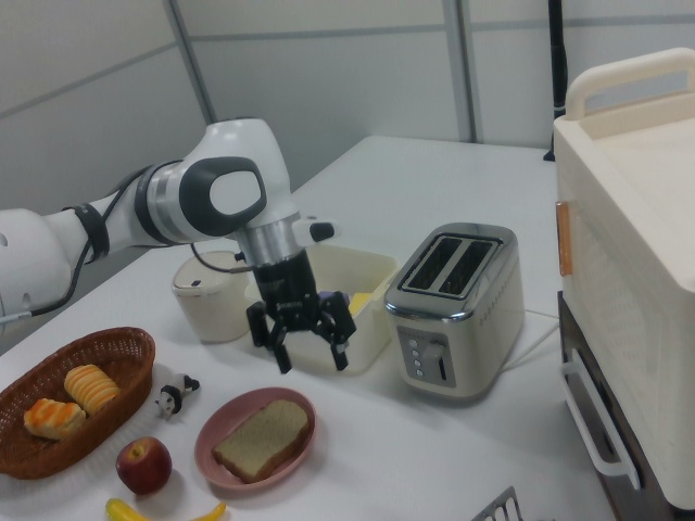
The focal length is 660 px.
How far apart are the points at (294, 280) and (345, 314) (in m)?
0.08
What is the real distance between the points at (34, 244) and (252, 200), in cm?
25.1
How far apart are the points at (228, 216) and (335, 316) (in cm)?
19.5
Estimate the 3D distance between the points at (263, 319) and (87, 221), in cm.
26.9
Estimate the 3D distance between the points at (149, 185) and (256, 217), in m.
0.13
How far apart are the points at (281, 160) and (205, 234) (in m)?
0.15
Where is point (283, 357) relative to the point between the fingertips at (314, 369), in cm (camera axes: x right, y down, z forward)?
-4.3, -1.4, 1.5
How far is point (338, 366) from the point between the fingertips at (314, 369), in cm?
4.8
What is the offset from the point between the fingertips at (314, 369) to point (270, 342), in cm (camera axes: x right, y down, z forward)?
-5.9, -3.7, 0.1
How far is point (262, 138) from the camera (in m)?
0.79
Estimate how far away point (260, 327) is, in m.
0.90
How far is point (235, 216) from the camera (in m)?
0.74
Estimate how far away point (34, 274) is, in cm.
57.0
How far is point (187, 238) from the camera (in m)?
0.76
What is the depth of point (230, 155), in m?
0.76
